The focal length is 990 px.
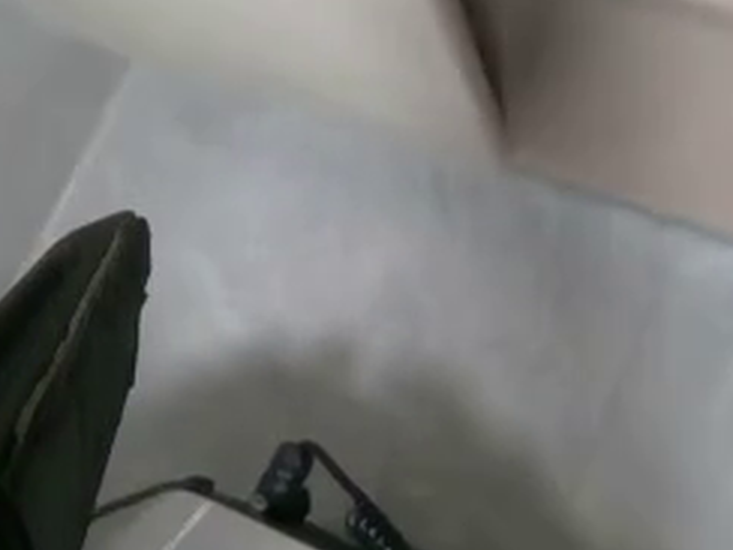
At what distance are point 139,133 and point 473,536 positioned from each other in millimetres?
493

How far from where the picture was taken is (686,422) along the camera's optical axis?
0.771m

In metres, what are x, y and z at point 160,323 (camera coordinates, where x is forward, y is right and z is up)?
(0.924, -0.184, -0.043)

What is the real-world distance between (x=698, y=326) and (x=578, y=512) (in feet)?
0.586

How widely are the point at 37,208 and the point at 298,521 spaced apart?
0.480 metres

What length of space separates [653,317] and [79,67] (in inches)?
22.19

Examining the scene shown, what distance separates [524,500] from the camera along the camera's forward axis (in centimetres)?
79.4

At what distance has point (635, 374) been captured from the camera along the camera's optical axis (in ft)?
2.593

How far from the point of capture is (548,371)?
81.1 centimetres

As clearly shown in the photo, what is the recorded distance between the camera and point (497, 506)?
80.0cm

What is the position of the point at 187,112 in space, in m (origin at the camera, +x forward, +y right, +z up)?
(0.966, -0.167, 0.156)

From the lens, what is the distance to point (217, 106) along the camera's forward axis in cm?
95.8

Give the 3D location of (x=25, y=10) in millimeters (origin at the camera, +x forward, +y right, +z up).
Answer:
(862, -284, 223)

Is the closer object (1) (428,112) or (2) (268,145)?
(1) (428,112)

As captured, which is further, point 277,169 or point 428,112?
point 277,169

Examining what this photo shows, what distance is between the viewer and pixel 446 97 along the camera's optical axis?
627 millimetres

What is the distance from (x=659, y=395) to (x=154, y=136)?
1.731ft

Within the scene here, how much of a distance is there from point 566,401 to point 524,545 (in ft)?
0.395

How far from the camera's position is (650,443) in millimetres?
775

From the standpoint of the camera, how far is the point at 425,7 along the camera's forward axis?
0.510 meters
